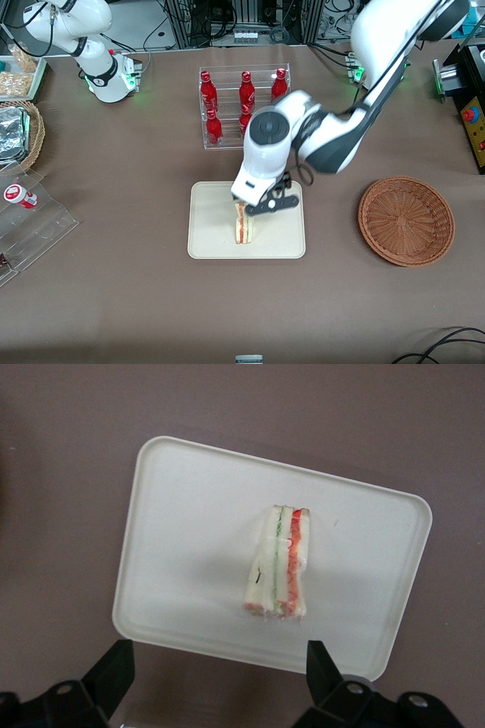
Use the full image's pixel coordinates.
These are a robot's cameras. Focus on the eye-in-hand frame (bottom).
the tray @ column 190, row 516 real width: 269 millimetres
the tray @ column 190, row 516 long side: 384 millimetres
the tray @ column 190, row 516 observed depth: 373 millimetres
